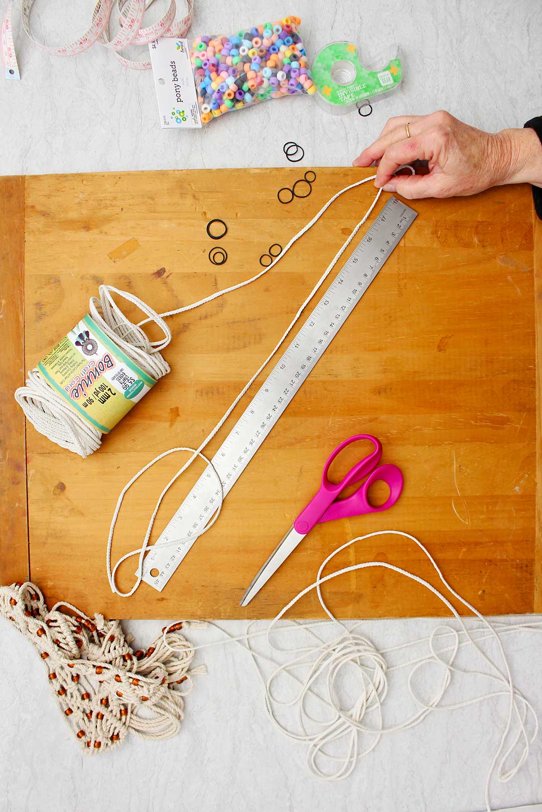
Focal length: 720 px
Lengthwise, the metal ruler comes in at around 45.3 cm.
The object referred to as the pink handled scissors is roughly 19.7 cm long.
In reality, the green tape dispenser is 7.7 cm wide.
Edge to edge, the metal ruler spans 3.0 cm.
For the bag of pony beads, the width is 7.4 cm.
